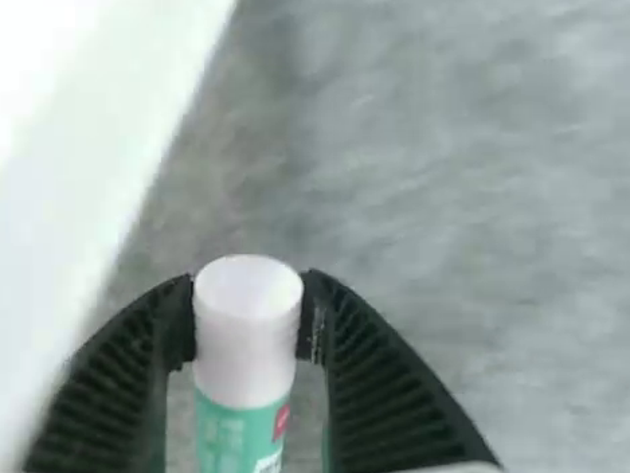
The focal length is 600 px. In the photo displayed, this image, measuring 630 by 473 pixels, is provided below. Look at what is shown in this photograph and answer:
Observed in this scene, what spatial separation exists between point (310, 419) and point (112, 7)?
4.42 inches

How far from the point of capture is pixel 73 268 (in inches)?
5.77

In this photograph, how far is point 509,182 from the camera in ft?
0.46

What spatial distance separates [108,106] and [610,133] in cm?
11.1

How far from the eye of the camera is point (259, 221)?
0.14m

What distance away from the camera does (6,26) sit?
0.12 meters

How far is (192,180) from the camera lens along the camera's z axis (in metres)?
0.14

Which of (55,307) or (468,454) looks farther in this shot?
(55,307)

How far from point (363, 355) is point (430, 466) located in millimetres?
27

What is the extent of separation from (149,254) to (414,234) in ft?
0.21

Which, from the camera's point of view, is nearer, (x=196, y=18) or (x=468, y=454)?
(x=468, y=454)

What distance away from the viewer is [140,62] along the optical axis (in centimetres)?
12.9

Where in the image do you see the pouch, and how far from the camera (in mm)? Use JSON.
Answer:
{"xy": [10, 128], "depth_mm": 134}

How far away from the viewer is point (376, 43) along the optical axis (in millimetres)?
128

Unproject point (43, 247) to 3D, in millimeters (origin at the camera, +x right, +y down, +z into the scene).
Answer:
(-65, 3, 145)

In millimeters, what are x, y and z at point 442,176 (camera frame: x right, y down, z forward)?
(29, -14, 139)

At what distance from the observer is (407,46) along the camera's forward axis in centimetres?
12.8

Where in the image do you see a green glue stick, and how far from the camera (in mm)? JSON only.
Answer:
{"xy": [239, 438], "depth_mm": 130}
